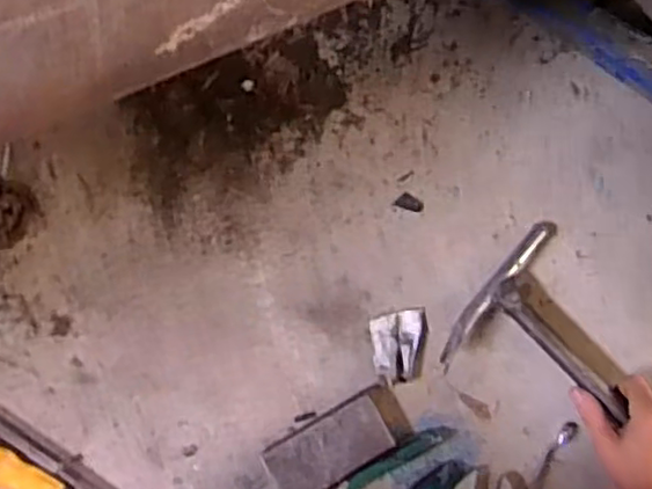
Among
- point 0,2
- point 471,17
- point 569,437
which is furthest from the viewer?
point 471,17

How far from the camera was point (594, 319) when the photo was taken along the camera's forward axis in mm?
690

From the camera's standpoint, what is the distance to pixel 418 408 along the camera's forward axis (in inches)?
27.00

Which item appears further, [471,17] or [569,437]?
[471,17]

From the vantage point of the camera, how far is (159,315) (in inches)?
27.88

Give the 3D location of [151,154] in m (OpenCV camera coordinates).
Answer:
(-0.155, -0.082, 0.716)

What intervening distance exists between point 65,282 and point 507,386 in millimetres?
412

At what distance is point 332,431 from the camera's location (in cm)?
66.7

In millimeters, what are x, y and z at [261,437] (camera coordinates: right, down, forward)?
(-56, 174, 695)

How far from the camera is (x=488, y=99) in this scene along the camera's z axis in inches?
28.16

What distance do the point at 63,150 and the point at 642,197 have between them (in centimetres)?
54.1

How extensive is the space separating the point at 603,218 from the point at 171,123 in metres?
0.413

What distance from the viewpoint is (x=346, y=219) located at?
2.323ft

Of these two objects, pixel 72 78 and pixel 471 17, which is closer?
pixel 72 78

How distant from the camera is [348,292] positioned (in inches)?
27.56

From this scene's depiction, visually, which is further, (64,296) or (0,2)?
(64,296)

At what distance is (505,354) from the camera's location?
2.263ft

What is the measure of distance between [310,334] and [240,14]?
1.369 feet

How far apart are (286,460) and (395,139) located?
1.009 feet

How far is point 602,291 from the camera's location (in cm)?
69.0

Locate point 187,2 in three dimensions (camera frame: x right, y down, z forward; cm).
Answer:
(-5.4, -9.6, 31.0)

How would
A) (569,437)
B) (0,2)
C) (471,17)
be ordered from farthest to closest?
1. (471,17)
2. (569,437)
3. (0,2)

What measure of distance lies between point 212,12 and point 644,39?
0.420 m
